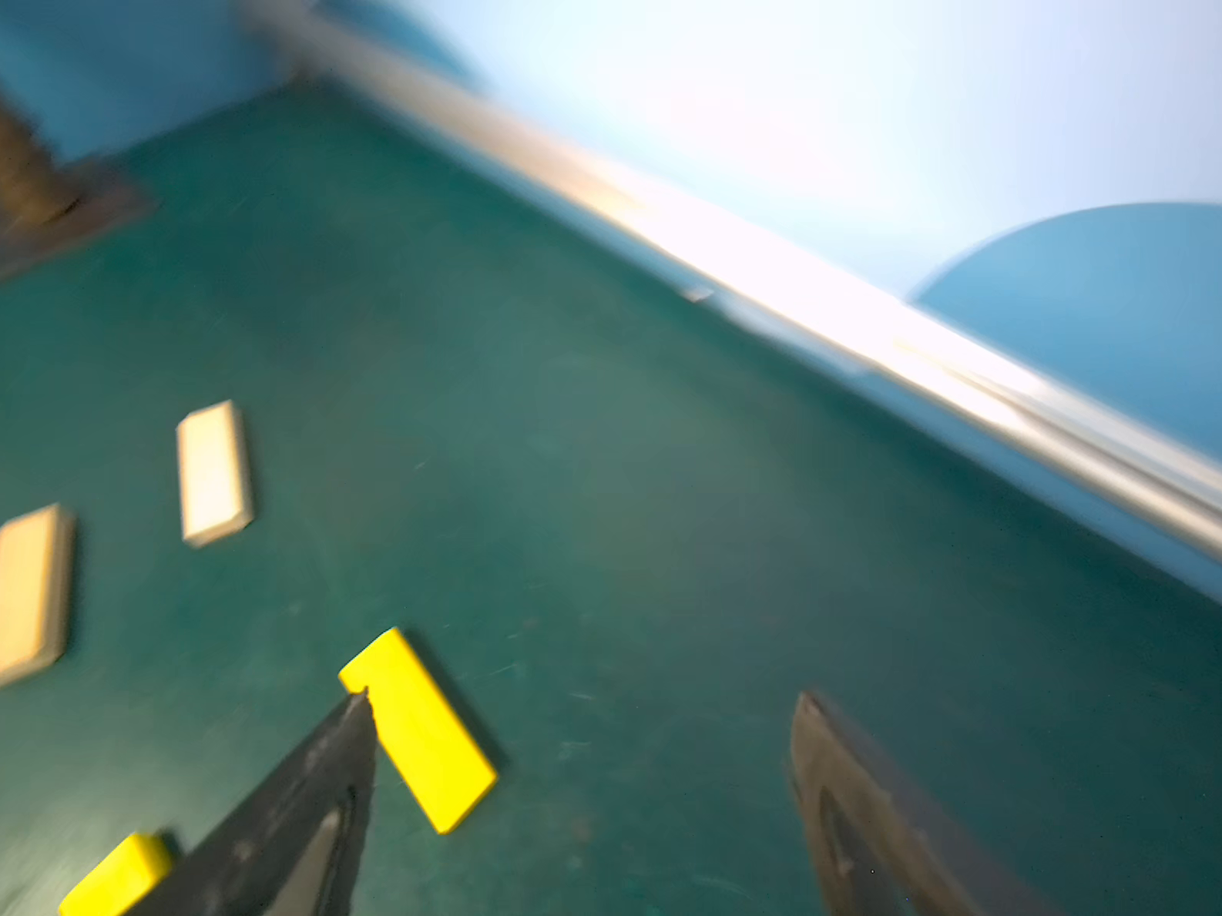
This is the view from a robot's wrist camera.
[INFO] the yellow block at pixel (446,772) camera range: 10.4 inches
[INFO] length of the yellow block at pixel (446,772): 3.8 inches
